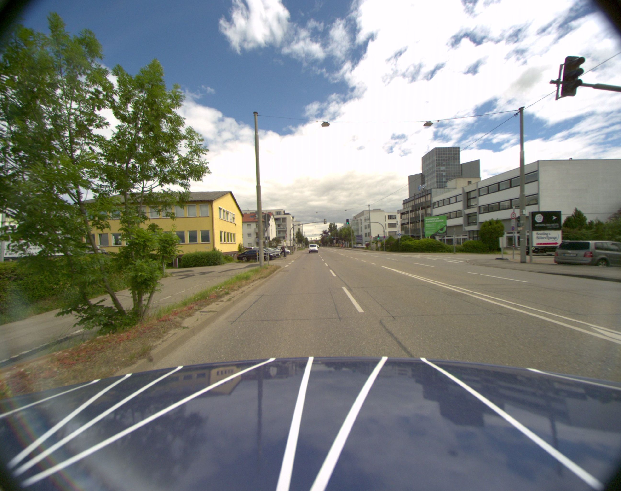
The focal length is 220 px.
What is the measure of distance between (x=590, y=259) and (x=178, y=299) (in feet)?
67.3

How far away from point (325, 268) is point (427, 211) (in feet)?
177

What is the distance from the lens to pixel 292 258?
27.4 meters

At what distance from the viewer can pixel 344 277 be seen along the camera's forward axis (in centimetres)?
1101

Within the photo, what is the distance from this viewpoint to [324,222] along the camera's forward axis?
1628 inches

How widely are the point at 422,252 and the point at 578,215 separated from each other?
21151mm

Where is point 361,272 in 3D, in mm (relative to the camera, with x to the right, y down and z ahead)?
(2809, 1410, 12325)

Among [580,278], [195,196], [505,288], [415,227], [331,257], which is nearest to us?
[505,288]

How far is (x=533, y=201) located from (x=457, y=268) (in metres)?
41.4

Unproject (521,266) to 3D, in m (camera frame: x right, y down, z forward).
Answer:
(12.74, 1.15, 13.21)

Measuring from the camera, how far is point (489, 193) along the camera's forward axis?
4146cm

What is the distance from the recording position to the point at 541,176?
3276cm

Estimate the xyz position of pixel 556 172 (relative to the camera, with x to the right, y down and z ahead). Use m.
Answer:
(36.96, -11.38, 32.93)

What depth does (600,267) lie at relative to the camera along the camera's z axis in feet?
37.5

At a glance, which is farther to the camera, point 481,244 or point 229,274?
point 481,244

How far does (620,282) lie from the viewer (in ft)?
26.1

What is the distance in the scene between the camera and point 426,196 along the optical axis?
58.7 metres

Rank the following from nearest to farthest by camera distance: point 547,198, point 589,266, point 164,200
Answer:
point 164,200 < point 589,266 < point 547,198

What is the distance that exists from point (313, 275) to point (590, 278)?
11.6 meters

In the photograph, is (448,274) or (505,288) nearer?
(505,288)

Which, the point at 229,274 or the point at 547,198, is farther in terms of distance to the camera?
the point at 547,198

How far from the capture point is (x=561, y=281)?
9020 mm

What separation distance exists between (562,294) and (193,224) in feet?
103
